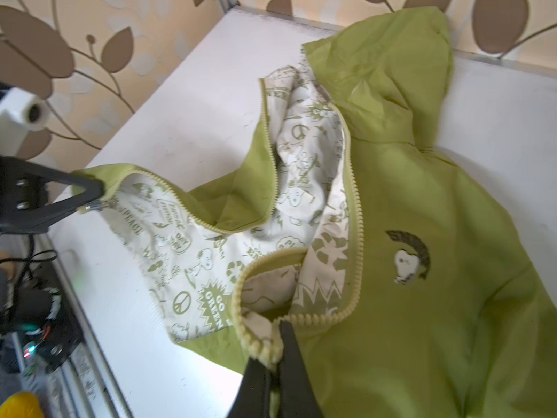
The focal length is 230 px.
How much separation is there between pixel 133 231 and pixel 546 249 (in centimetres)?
55.0

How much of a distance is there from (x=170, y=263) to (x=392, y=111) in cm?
39.5

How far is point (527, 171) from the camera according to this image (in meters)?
0.297

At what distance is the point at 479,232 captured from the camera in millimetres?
254

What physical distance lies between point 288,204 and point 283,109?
0.439ft

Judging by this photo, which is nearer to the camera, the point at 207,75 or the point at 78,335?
the point at 78,335

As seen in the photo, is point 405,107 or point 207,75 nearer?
point 405,107

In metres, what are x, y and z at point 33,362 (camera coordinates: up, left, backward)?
(-0.226, 0.388, -0.368)

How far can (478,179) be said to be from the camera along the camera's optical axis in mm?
308

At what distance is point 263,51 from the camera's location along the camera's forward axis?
528 millimetres

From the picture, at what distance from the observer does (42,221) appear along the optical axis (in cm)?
23.4

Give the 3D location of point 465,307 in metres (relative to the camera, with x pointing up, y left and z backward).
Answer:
(-0.091, -0.184, -0.237)

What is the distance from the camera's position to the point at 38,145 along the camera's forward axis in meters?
0.526

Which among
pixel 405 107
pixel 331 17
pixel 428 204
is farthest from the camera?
pixel 331 17

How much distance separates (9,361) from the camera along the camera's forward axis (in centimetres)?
36.9

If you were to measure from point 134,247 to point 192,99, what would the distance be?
0.332 metres

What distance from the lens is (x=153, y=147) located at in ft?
1.669
